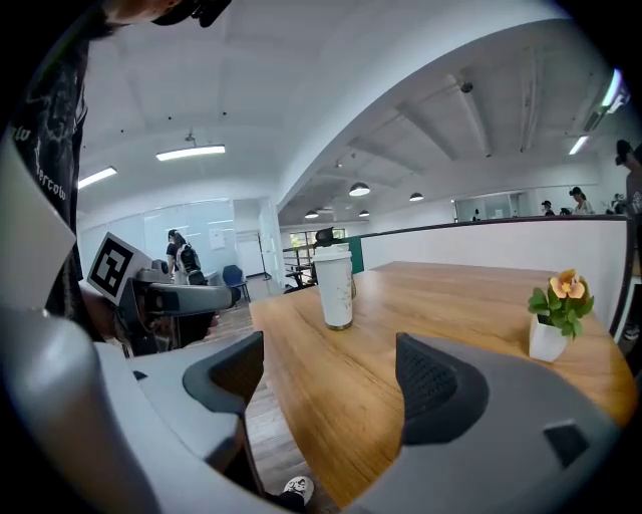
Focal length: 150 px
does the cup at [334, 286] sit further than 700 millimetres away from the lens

No.

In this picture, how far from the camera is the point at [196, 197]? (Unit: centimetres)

277.2 centimetres.

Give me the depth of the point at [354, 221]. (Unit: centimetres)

669.9 centimetres.

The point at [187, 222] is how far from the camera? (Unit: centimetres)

273.7 centimetres.

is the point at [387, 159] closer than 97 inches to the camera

No.

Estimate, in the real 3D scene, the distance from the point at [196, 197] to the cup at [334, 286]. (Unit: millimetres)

4166 millimetres.

